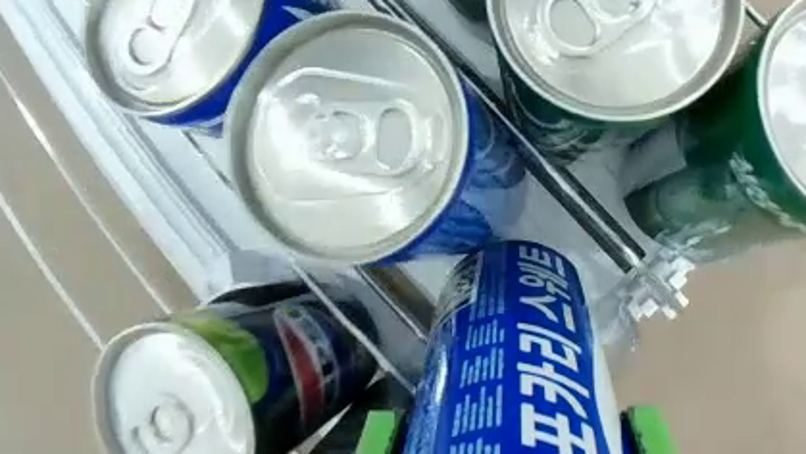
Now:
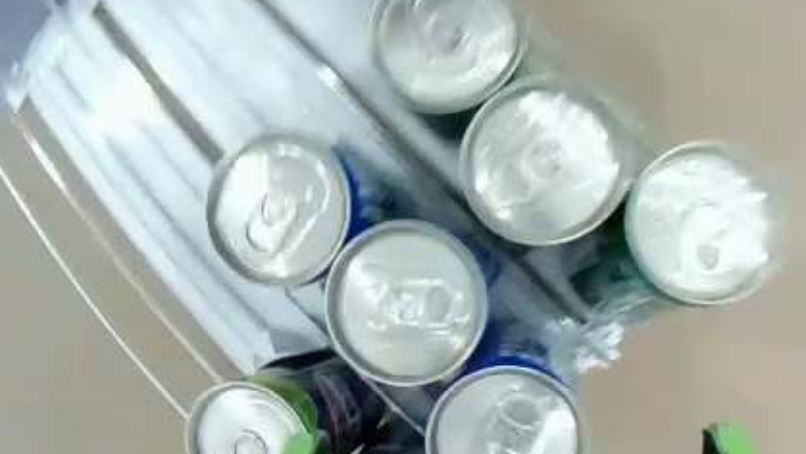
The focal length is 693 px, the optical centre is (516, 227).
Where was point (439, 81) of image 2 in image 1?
out of view
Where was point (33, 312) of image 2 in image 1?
out of view
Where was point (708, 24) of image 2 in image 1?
out of view
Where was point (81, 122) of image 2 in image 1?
[36, 9]
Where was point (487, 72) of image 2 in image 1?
out of view
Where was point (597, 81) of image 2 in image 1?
out of view
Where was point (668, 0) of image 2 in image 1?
out of view
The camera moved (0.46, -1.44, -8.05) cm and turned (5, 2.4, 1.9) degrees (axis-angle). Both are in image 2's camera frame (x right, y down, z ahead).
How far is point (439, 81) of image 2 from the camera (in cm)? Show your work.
Same point in image 1: out of view, so can't triangulate
Estimated depth: about 21.6 cm
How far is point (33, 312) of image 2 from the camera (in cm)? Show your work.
Same point in image 1: out of view, so can't triangulate
Estimated depth: about 35.8 cm
